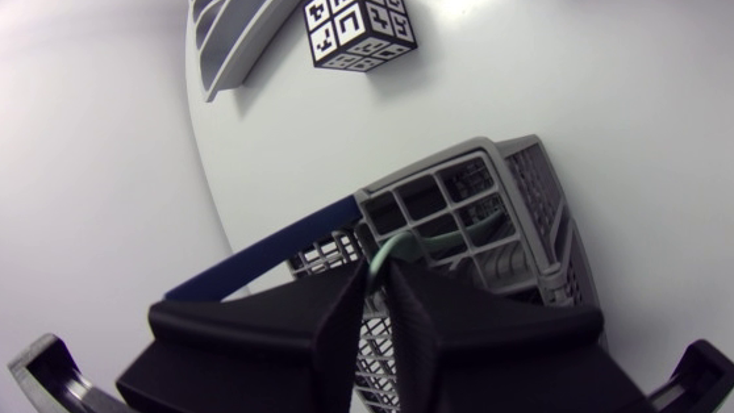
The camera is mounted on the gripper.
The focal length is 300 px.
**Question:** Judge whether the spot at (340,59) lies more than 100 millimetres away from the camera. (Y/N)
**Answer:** Y.

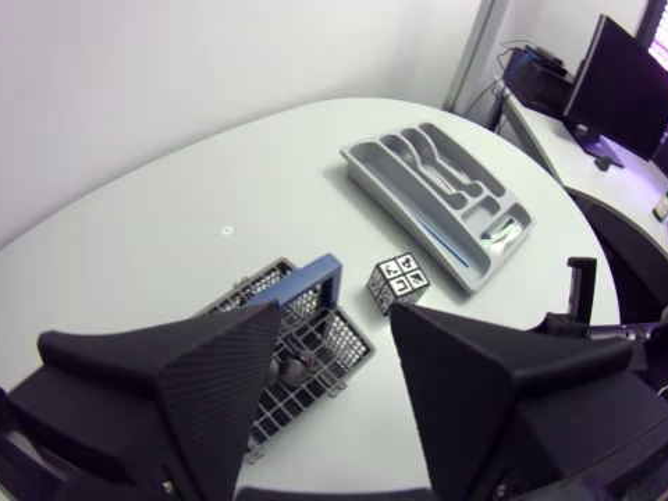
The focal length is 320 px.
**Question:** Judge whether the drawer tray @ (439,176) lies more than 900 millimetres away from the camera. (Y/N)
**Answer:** N.

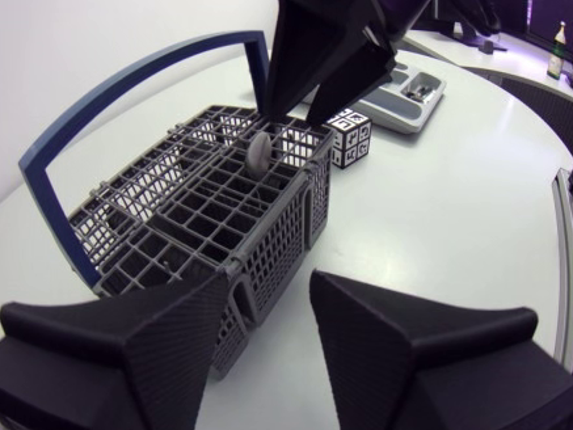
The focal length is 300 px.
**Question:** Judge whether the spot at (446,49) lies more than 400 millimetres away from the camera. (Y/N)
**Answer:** Y.

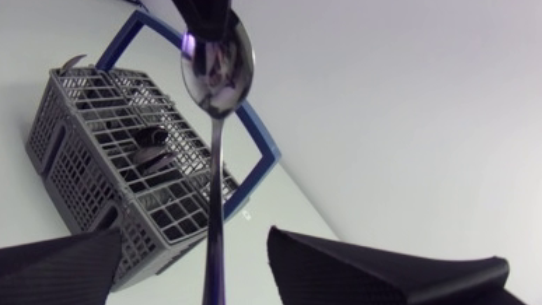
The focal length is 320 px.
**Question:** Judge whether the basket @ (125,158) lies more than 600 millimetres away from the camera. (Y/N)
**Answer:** N.

